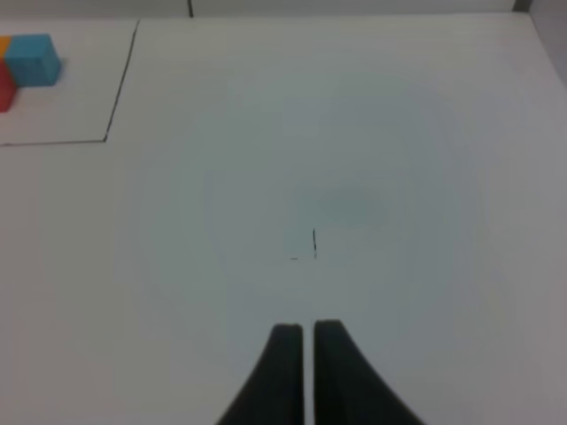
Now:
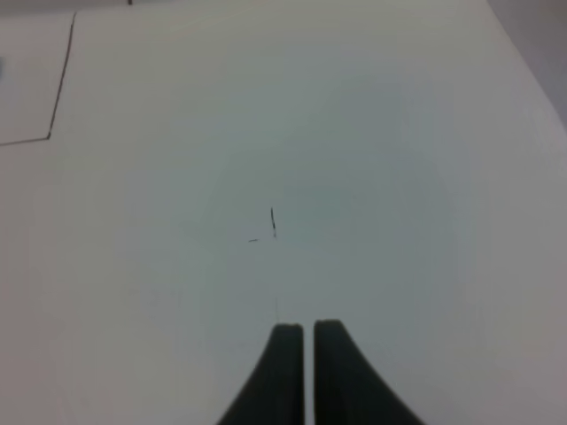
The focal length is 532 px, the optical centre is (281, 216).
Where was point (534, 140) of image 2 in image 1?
out of view
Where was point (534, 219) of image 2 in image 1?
out of view
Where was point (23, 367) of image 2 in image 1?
[64, 361]
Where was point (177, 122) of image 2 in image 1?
[227, 136]
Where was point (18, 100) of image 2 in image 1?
[78, 101]
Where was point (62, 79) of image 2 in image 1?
[121, 84]
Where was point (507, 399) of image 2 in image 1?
out of view
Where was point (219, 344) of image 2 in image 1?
[252, 359]
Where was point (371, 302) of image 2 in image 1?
[406, 334]
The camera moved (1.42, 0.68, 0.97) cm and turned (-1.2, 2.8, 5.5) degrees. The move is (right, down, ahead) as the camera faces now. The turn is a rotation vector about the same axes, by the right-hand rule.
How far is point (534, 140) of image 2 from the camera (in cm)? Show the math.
Match in image 1: out of view, so can't triangulate
Estimated depth ≈ 48.4 cm
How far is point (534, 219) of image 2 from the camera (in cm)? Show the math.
Match in image 1: out of view, so can't triangulate
Estimated depth ≈ 42.9 cm
